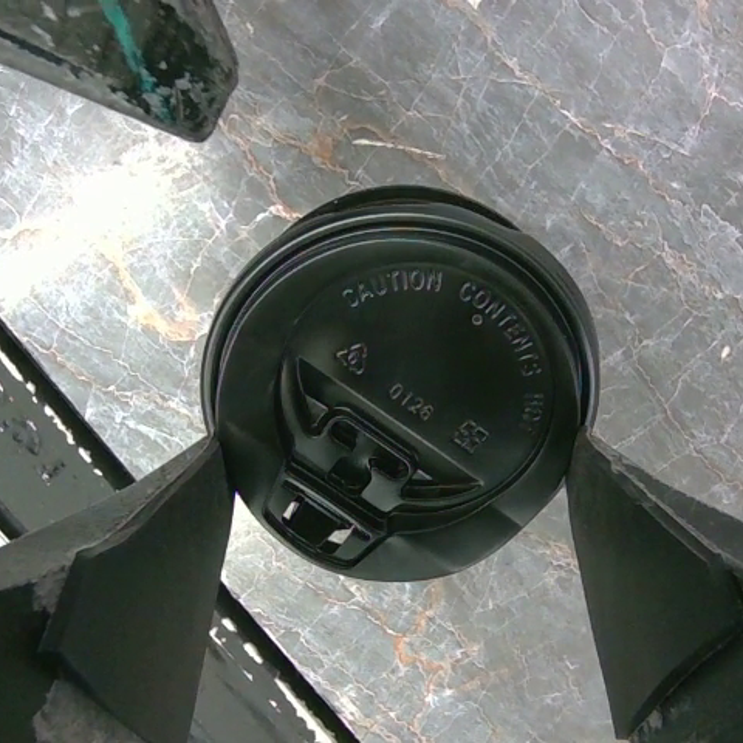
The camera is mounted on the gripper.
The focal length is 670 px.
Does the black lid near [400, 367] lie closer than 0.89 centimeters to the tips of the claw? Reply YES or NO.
NO
